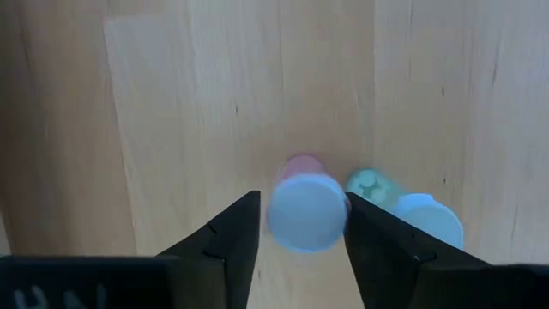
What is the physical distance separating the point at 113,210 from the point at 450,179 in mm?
191

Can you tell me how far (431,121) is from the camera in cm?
14.2

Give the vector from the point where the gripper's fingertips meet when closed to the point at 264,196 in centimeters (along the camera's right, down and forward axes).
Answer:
(-1.7, 0.3, 4.6)

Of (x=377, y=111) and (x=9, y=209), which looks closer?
(x=377, y=111)

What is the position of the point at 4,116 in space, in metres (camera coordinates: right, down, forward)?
(-0.155, -0.023, 0.157)

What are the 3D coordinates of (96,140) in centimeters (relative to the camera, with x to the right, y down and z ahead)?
(-10.2, -1.0, 15.6)

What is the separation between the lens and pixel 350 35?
0.137 metres

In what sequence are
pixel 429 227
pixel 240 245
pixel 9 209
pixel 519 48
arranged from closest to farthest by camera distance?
pixel 240 245 → pixel 429 227 → pixel 519 48 → pixel 9 209

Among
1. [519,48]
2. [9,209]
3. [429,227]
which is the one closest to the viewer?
[429,227]

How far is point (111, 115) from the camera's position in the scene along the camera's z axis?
153 millimetres

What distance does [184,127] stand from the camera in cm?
15.2

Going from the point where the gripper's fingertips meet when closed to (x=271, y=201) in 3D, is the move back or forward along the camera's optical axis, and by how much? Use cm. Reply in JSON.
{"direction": "back", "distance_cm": 1.8}

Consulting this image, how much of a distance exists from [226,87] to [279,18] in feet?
0.143

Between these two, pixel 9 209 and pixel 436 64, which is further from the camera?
pixel 9 209

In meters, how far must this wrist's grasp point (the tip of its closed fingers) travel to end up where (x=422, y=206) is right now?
0.043

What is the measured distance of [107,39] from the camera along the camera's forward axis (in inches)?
5.73

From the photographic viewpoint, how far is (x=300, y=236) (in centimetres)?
9.1

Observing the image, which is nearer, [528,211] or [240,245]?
[240,245]

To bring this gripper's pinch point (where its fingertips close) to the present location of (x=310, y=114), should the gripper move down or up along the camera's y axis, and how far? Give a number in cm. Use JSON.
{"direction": "up", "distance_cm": 4.1}

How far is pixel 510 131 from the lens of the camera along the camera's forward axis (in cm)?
14.0

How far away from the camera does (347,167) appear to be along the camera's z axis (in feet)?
0.490

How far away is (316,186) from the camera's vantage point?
0.293 feet

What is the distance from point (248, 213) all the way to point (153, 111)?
0.099 m

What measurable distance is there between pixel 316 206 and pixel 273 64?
0.275 ft

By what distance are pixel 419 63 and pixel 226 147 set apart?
0.108 meters

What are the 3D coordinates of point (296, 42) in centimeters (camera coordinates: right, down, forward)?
(1.0, -5.8, 14.0)

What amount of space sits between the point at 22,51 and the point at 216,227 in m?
0.164
